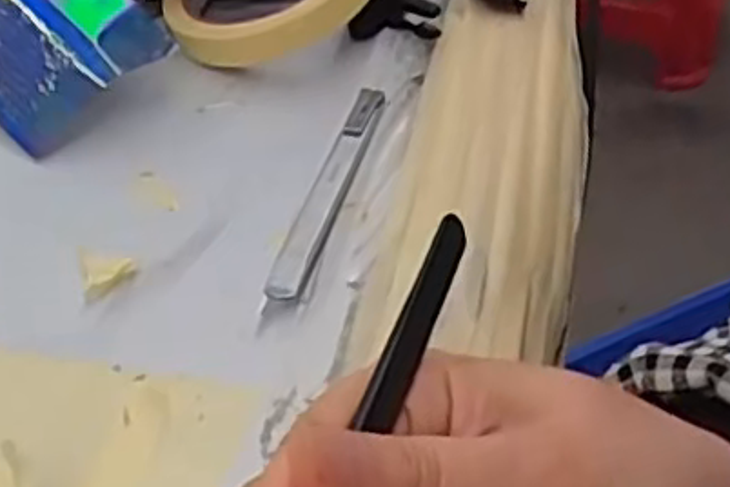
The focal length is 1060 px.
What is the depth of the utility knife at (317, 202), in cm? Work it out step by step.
Edge pixels: (373, 89), (274, 313)
True size across the line of sight ≈ 9.1 cm
Size in pixels = √((373 − 274)² + (313 − 89)²) = 245 px
Distance = focal length × true size ÷ size in pixels = 1060 × 9.1 ÷ 245 = 39.4 cm
